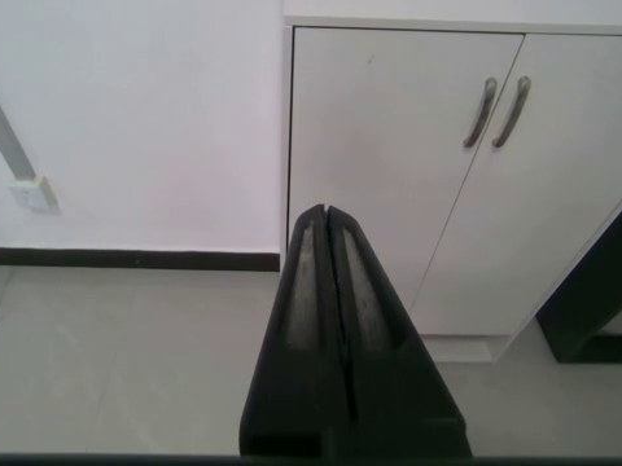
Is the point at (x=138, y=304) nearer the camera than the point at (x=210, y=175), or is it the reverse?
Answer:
the point at (x=210, y=175)
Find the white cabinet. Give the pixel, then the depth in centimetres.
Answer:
(x=390, y=155), 61cm
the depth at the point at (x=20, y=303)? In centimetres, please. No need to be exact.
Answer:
about 114cm
